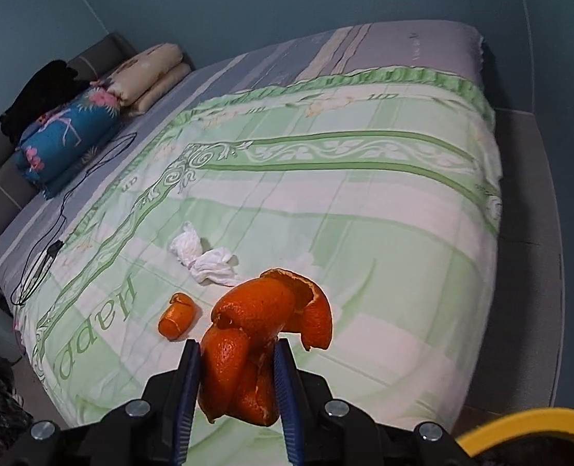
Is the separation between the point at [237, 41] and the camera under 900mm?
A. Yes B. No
B
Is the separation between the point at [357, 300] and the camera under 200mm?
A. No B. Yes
A
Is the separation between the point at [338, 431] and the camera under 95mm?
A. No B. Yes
B
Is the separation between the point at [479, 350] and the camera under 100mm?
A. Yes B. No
B
